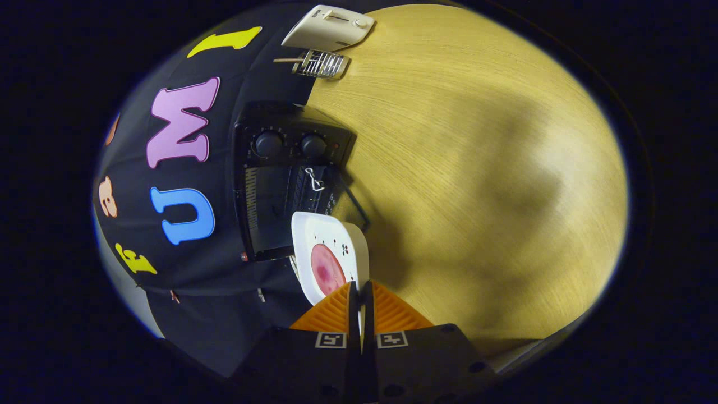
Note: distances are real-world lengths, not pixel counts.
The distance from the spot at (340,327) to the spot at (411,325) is 38 mm.
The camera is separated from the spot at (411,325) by 72 mm.
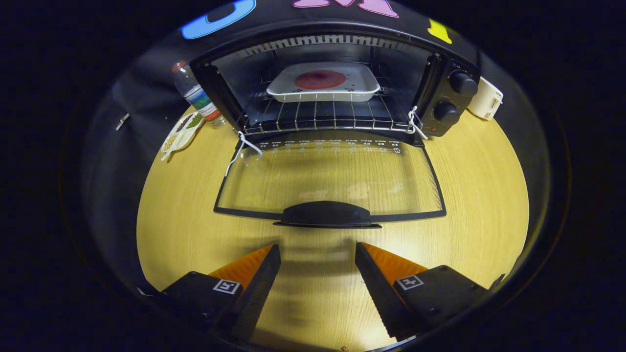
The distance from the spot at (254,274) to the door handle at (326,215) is 112 mm.
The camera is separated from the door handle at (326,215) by 177 mm.
